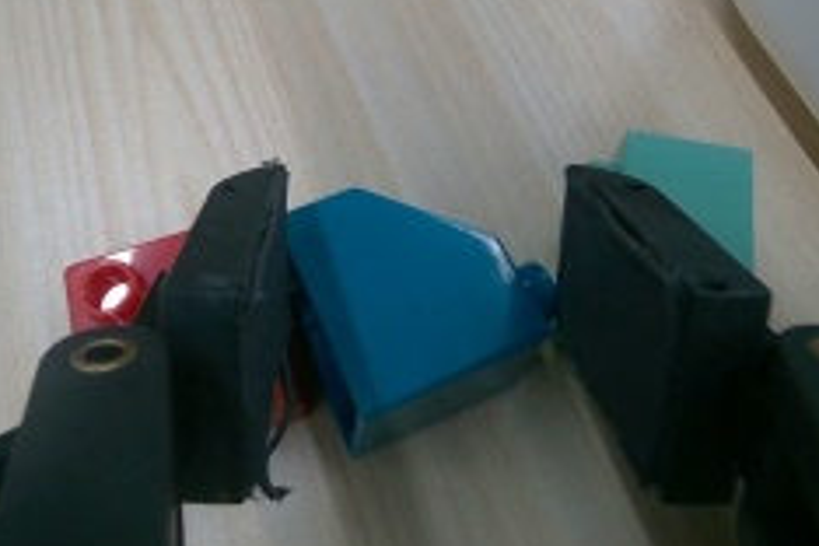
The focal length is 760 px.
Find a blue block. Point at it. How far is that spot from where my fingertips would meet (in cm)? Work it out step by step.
Where the fingertips would meet: at (419, 219), depth ≈ 11.2 cm
Blue block: at (425, 309), depth ≈ 9.5 cm
Forward = object depth - fingertip depth = 9.5 - 11.2 = -1.7 cm
Right of the fingertips ≈ -0.1 cm
Down from the fingertips ≈ 1.0 cm
Straight-line distance = √(forward² + right² + down²) = √((-1.7)² + (-0.1)² + 1.0²) = 2.0 cm
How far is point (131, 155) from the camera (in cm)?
15.4
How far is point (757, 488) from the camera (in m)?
0.07
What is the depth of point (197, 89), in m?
0.16
